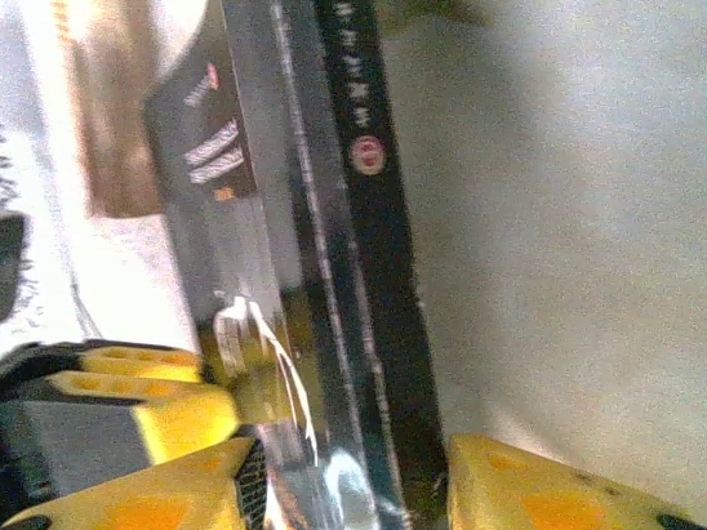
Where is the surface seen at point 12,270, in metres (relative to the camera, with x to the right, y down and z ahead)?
(-0.124, 0.002, 0.181)

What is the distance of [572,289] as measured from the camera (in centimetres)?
8.7

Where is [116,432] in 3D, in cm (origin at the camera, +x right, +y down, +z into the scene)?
(-8.0, 5.7, 16.8)

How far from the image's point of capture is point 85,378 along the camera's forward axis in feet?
0.620

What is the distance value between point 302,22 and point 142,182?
243mm

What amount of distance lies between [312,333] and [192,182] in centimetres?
9.0

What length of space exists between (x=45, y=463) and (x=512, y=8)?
0.620 feet

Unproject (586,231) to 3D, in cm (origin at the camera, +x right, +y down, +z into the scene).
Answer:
(3.8, -0.5, 8.2)

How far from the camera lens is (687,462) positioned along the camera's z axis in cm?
7.7

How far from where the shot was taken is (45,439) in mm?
167

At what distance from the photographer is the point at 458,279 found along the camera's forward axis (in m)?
0.107

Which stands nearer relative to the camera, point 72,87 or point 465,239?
point 465,239

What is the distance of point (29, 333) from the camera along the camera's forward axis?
23.21 inches

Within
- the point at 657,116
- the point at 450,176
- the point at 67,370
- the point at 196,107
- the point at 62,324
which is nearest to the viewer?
the point at 657,116

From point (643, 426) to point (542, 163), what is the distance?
0.046 metres

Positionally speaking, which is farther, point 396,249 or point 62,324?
point 62,324

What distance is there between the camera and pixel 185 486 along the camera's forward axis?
0.234ft

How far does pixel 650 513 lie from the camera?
64 mm

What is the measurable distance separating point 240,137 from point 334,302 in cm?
5.1

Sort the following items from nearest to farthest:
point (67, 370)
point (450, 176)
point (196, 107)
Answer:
point (450, 176) < point (196, 107) < point (67, 370)

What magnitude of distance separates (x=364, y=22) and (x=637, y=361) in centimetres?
6.8

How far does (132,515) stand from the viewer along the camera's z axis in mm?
70
